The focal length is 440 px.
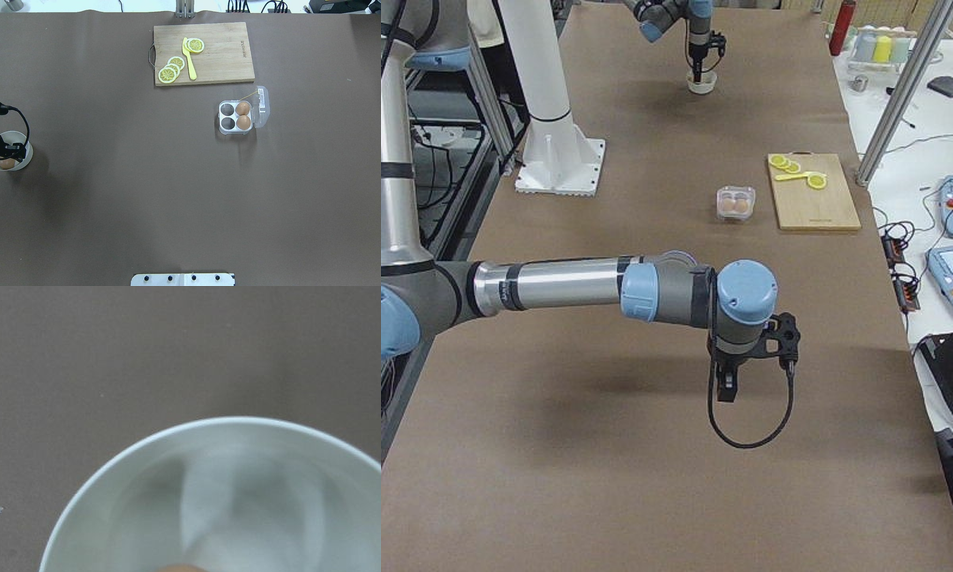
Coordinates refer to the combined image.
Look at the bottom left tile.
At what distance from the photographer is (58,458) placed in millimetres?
174

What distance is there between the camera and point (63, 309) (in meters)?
0.170

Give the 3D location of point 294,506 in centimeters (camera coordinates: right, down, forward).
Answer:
(3.7, 2.7, 15.7)

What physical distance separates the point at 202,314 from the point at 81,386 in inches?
2.18

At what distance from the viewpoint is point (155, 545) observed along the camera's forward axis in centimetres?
16.2

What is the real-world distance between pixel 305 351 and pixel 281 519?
2.44 inches

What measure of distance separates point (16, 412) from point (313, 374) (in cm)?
11.8

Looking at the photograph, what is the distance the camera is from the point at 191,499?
6.32 inches

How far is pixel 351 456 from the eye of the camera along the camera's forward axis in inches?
5.31

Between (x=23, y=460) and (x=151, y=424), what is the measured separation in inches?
2.17

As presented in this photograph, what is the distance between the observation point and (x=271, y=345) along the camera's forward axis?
0.532 feet

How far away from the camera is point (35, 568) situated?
0.179m

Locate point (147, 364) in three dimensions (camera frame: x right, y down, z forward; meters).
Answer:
(-0.017, -0.025, 0.168)

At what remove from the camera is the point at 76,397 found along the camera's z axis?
17.2 centimetres
